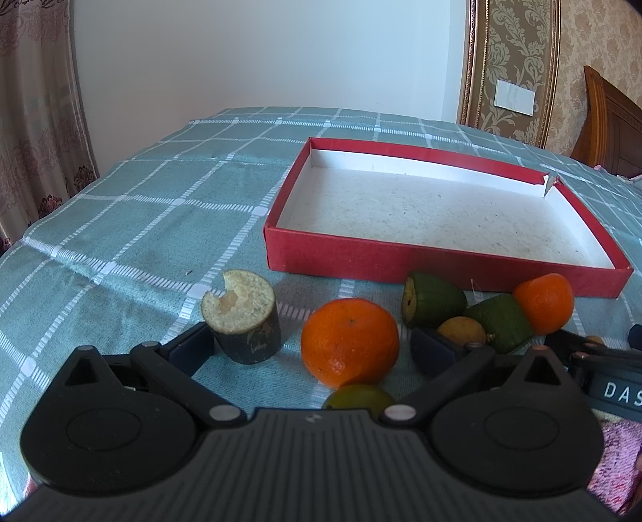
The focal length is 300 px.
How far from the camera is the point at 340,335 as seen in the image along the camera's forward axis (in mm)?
117

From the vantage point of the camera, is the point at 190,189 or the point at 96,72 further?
the point at 96,72

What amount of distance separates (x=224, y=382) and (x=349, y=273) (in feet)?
0.315

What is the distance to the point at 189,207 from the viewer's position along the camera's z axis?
0.265 meters

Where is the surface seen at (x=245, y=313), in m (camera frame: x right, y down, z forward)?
(-0.029, 0.026, 0.126)

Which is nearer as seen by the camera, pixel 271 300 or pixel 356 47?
pixel 271 300

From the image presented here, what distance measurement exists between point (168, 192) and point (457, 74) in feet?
2.767

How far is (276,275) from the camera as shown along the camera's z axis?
7.60 inches

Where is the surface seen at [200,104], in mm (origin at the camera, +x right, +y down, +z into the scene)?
(-338, -450, 773)

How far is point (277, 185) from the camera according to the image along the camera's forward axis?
0.985 feet

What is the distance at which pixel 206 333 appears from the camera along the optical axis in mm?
129

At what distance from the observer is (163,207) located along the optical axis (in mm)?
268

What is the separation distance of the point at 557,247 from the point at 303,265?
0.817 ft

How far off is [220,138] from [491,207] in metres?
0.401

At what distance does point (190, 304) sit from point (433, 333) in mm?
136

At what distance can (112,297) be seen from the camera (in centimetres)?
17.2

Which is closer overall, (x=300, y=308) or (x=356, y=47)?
(x=300, y=308)

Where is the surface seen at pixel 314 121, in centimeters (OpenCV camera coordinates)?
(0.3, -24.9, 52.3)

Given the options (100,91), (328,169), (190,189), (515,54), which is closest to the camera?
(190,189)

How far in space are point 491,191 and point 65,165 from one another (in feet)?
3.821

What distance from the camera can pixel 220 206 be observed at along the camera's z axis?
267mm

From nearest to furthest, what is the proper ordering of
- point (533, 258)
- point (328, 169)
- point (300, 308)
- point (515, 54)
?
point (300, 308)
point (533, 258)
point (328, 169)
point (515, 54)

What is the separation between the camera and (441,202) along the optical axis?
0.892ft
